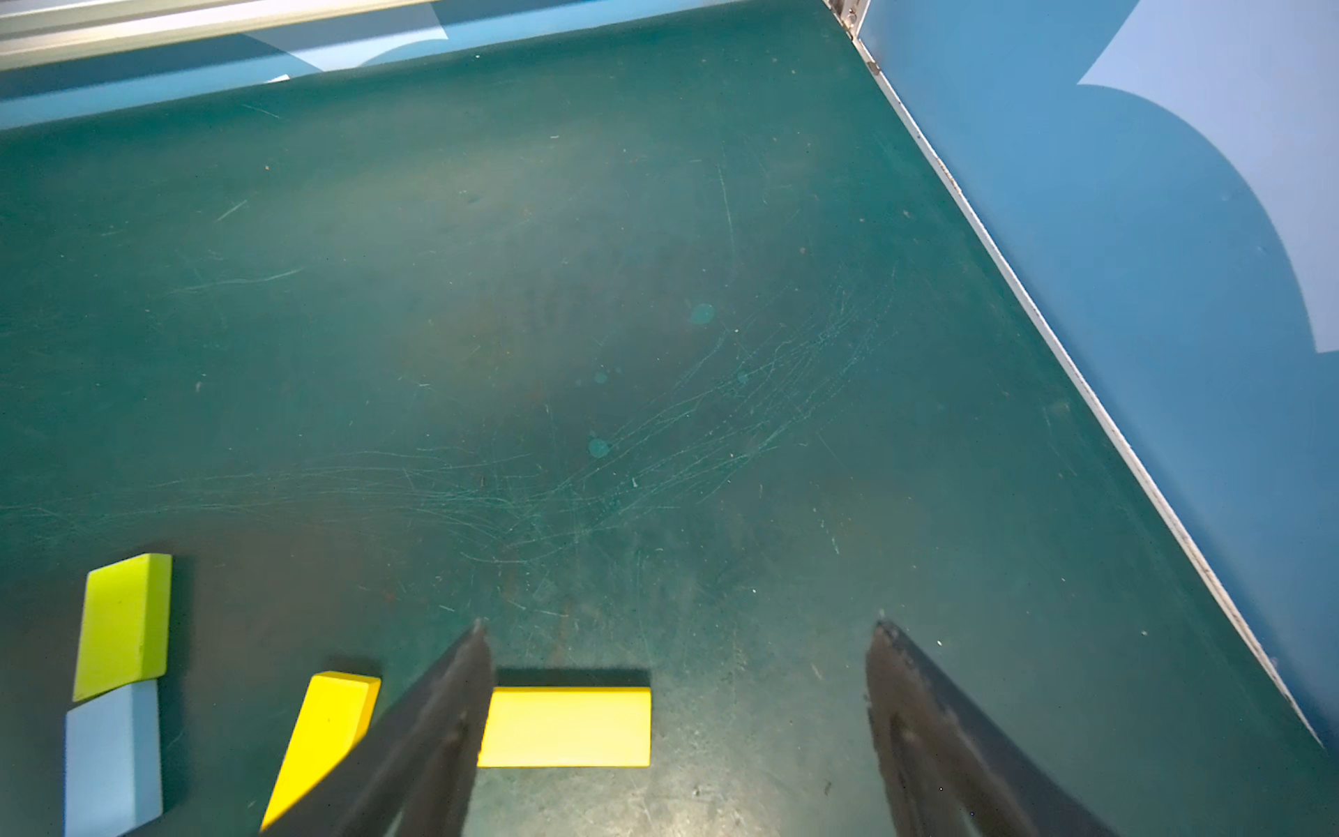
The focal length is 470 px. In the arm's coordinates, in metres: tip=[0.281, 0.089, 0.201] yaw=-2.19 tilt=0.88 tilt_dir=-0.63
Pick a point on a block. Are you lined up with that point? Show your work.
Block: pixel (127, 591)
Where the gripper would land if lowered straight down: (663, 642)
Offset right in the picture ≈ -0.293 m
Offset up in the picture ≈ 0.020 m
Picture right, in the arm's axes = (cos(yaw), sin(yaw)) = (cos(-2.19), sin(-2.19)) = (-0.580, -0.814)
Picture up, in the arm's axes = (-sin(yaw), cos(yaw)) = (0.814, -0.580)
Move = offset right × picture right + offset up × picture up = -0.293 × (-0.580, -0.814) + 0.020 × (0.814, -0.580) = (0.186, 0.227) m
Goal = tip + move = (0.281, 0.089) + (0.186, 0.227) = (0.467, 0.316) m
Distance to move = √(0.186² + 0.227²) = 0.293 m
Lined up (within 0.02 m)? 0.293 ≥ 0.02, so no
